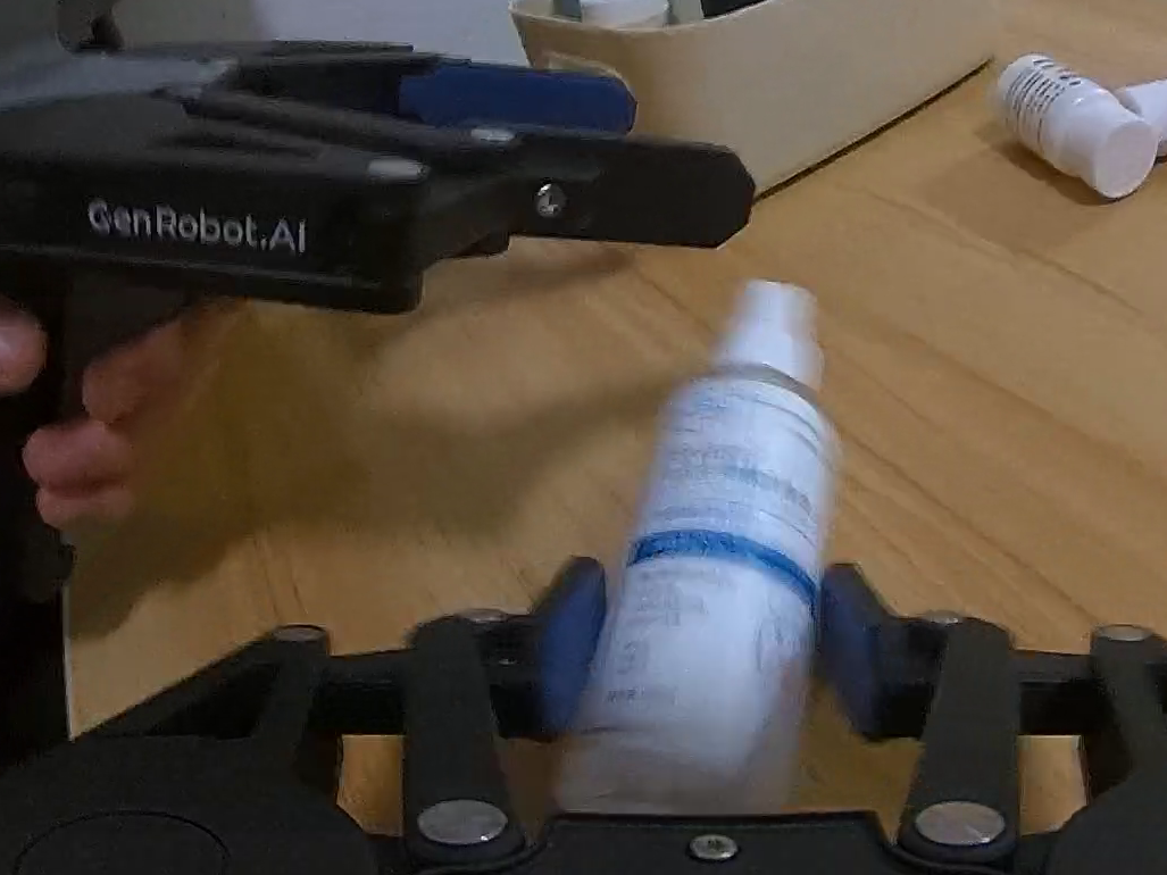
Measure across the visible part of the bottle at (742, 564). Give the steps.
Physical size ≈ 2.9 cm
Endpoints: (635, 534), (817, 586)
Size in the image = sqrt((817 - 635)^2 + (586 - 534)^2) = 189 px
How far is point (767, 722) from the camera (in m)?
0.109
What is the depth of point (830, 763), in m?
0.144
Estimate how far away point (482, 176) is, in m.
0.126
